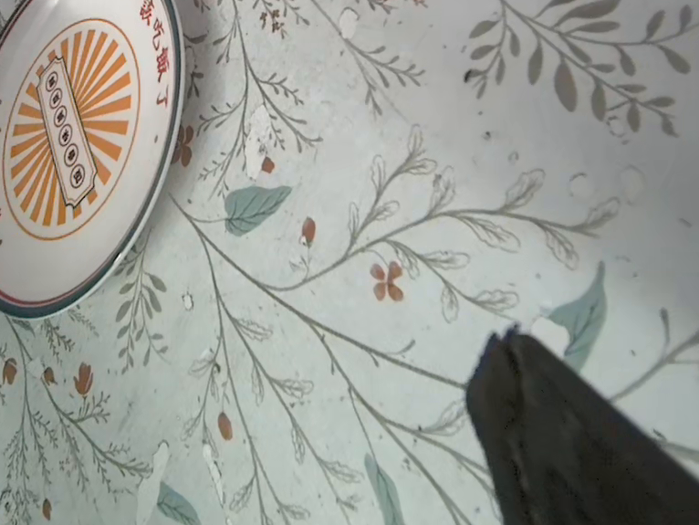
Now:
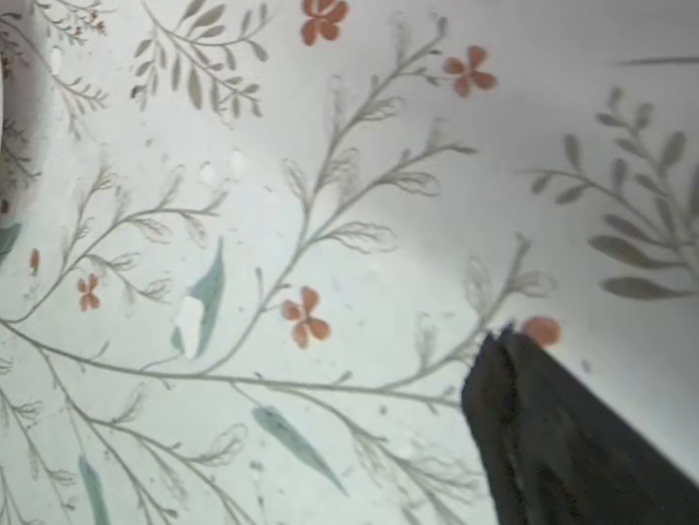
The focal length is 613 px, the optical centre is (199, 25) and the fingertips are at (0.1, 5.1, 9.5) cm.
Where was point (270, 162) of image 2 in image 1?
[690, 192]
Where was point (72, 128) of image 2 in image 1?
[370, 99]
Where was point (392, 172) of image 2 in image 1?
out of view
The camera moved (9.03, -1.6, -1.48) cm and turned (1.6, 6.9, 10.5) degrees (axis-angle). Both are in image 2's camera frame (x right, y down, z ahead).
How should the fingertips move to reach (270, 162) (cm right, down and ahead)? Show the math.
Match in image 1: (690, 192)
Lens distortion: small
With the camera's turn undone = (690, 192) rotated by (-1.6, -6.9, -10.5) degrees = (603, 117)
Disparity in x = 603 − 270 = 333 px
Pixels from centre = 603 − 199 = 404 px
Depth = (focal length × move right − pixels from centre × move ahead) ÷ disparity = (613 × 9.03 − 404 × (-1.48)) ÷ 333 = (5535.39 − (-597.92)) ÷ 333 = 6133.31 ÷ 333 = 18.4 cm
Right of the camera ≈ 2.1 cm
Down from the camera ≈ 3.8 cm
Offset = (right, down, depth) − fingertips = (2.1, 3.8, 18.4) − (0.1, 5.1, 9.5) = (2.0, -1.3, 8.9) cm
Is that point where the fingertips would close? no
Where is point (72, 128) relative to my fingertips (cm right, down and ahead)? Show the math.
Match in image 1: (370, 99)
Lens distortion: small
With the camera's turn undone = (370, 99) rotated by (-1.6, -6.9, -10.5) degrees = (305, 89)
Disparity in x = 305 − 72 = 233 px
Pixels from centre = 305 − 199 = 106 px
Depth = (focal length × move right − pixels from centre × move ahead) ÷ disparity = (613 × 9.03 − 106 × (-1.48)) ÷ 233 = (5535.39 − (-156.88)) ÷ 233 = 5692.27 ÷ 233 = 24.4 cm
Right of the camera ≈ -5.1 cm
Down from the camera ≈ 3.8 cm
Offset = (right, down, depth) − fingertips = (-5.1, 3.8, 24.4) − (0.1, 5.1, 9.5) = (-5.2, -1.3, 14.9) cm
Is that point where the fingertips would close? no
